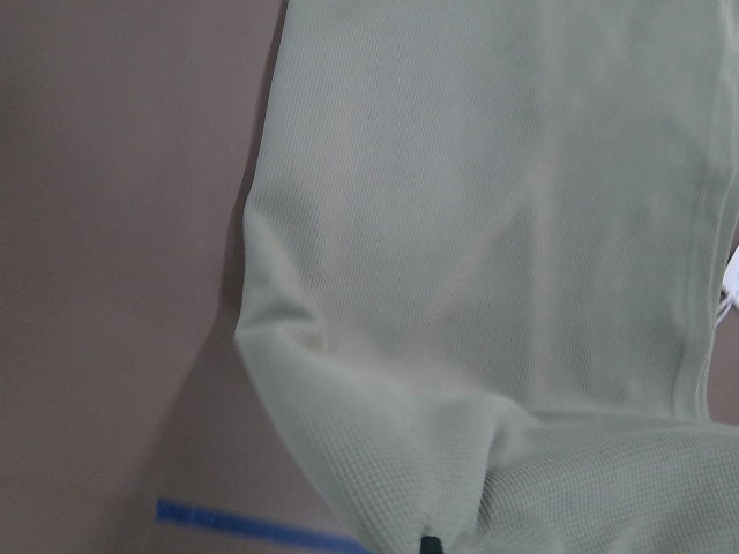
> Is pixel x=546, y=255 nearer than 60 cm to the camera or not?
Yes
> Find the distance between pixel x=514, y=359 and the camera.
It's 34.0 cm away.
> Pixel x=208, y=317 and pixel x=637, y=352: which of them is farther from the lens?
I think pixel x=637, y=352.
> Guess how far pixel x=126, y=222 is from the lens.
Close to 28.0 cm.
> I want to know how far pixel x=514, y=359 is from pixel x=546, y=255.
7.1 cm
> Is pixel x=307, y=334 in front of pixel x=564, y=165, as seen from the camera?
Yes
